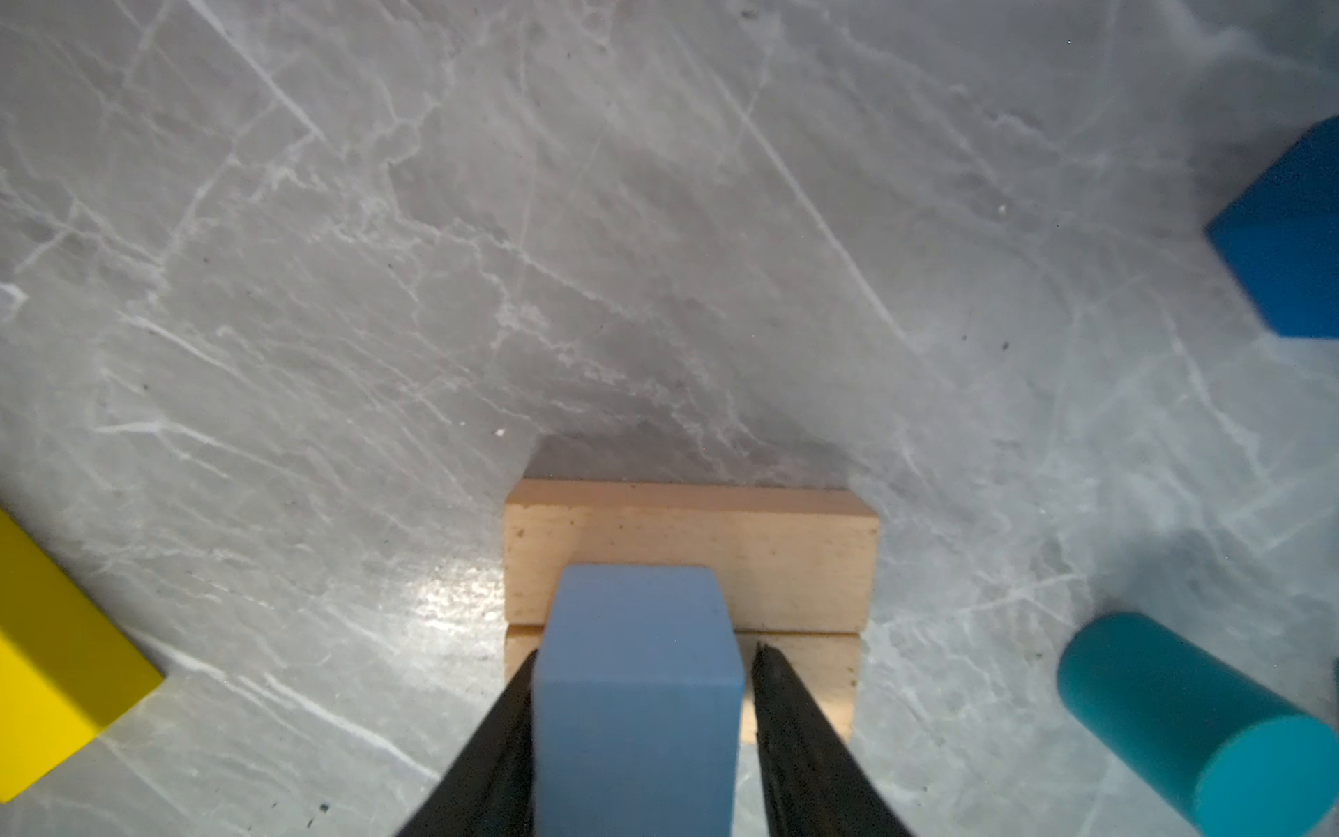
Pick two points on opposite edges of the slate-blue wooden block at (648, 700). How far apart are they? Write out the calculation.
True span: about 2.9 cm
Endpoints: (531, 700), (742, 700)
Span in pixels = 742 - 531 = 211 px
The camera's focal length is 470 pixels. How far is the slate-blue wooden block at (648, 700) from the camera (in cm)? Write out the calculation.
Distance from the camera = focal length * true span / span in pixels = 470 * 2.9 / 211 = 6.5 cm
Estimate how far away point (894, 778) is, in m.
0.122
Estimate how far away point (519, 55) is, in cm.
9.0
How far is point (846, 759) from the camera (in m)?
0.066
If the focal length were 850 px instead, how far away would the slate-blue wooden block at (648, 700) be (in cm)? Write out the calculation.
Distance from the camera = focal length * true span / span in pixels = 850 * 2.9 / 211 = 11.7 cm
